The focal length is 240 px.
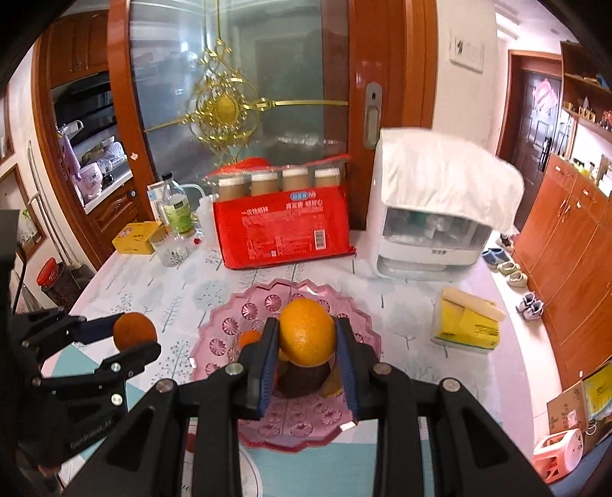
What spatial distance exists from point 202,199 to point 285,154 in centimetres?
24.0

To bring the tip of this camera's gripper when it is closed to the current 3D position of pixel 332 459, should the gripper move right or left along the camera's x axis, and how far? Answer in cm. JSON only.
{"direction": "right", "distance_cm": 3.6}

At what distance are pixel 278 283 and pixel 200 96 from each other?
0.52 meters

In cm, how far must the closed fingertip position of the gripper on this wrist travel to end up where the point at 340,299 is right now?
25.4

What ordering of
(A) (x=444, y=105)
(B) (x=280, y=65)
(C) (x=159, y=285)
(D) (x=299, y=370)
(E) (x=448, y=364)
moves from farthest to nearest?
(C) (x=159, y=285) > (B) (x=280, y=65) > (A) (x=444, y=105) > (E) (x=448, y=364) > (D) (x=299, y=370)

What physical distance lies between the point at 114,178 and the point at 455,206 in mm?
1838

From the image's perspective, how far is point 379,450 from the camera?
0.157 feet

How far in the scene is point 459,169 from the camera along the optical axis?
30.0 cm

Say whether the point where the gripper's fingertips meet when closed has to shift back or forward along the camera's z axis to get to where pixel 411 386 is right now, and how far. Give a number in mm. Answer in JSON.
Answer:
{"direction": "back", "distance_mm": 63}

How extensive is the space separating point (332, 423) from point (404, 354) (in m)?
0.18

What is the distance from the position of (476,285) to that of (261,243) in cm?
51.1

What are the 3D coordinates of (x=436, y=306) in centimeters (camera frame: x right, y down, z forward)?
(25.8, 8.5, 41.0)

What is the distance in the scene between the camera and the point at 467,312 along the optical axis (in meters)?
0.33

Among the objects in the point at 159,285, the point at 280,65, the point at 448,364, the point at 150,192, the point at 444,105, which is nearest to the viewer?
the point at 448,364

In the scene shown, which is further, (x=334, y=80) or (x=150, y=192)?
(x=150, y=192)

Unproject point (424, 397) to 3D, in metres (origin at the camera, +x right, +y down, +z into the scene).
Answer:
(0.041, 0.046, 0.063)

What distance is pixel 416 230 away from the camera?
15.40 inches

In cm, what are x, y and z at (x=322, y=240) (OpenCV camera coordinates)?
(3.3, -4.9, 49.6)

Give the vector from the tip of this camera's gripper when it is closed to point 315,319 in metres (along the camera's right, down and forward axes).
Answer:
(0.003, -0.009, -0.020)

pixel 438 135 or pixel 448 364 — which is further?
pixel 448 364

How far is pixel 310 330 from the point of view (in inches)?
4.20

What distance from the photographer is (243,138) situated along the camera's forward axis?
0.52m

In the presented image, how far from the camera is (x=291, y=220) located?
469 millimetres

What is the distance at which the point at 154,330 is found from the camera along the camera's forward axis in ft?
0.50

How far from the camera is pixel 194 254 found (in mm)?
573

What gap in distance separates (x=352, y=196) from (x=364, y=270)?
7.55 inches

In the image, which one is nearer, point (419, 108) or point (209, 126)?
point (419, 108)
